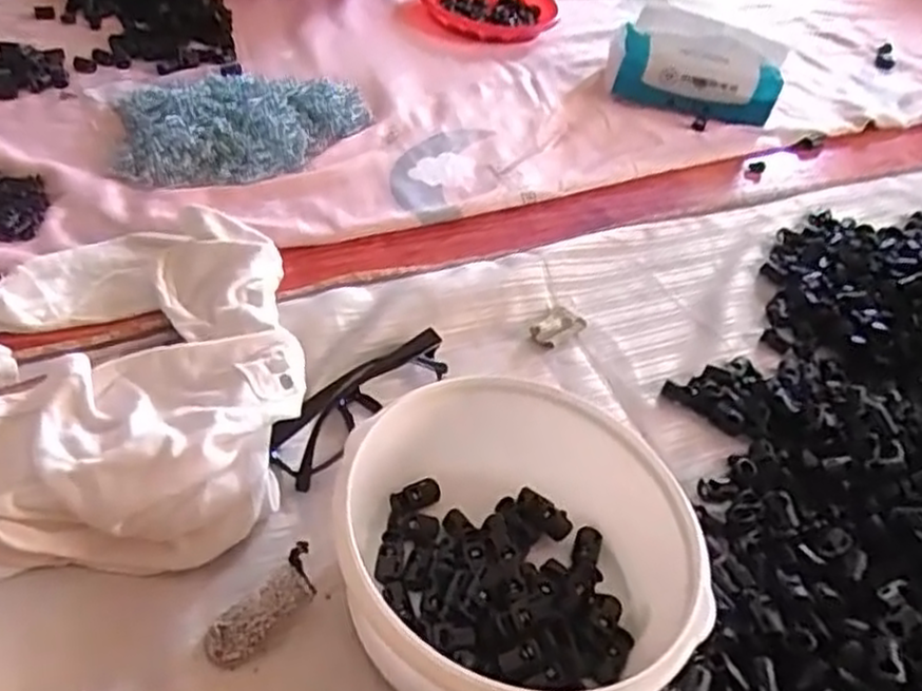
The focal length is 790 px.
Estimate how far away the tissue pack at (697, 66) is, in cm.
77.5
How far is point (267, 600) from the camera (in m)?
0.366
